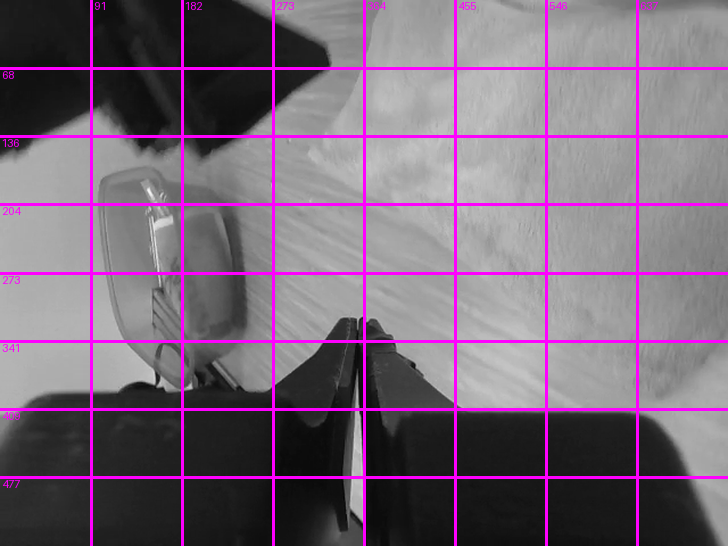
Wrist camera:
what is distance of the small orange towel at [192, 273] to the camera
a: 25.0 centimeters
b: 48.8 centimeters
b
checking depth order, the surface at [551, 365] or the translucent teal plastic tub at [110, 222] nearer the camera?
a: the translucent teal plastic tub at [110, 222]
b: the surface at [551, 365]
b
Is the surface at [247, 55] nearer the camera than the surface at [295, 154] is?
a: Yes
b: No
a
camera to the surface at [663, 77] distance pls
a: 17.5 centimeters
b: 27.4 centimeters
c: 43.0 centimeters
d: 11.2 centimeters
a
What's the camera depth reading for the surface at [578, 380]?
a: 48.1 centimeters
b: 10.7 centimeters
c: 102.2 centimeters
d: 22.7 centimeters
d
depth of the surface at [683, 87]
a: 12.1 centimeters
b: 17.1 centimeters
b
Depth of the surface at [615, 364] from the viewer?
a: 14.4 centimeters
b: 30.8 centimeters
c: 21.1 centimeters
c
